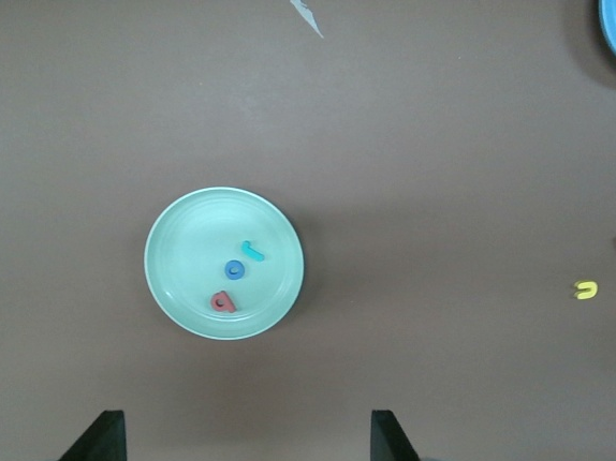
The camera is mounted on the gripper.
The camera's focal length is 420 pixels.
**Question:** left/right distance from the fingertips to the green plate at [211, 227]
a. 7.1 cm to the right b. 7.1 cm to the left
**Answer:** b. 7.1 cm to the left

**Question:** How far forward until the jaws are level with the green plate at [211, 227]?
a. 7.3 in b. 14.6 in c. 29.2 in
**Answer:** b. 14.6 in

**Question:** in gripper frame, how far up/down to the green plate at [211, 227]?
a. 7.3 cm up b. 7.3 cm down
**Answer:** a. 7.3 cm up

